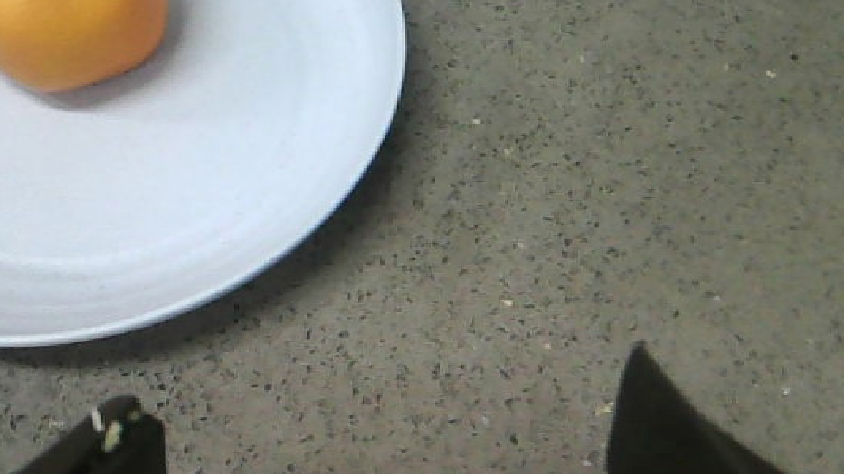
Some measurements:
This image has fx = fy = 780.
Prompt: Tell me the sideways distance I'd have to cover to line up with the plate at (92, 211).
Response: 9.7 cm to the left

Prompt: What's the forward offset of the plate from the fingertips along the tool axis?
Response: 15.2 cm

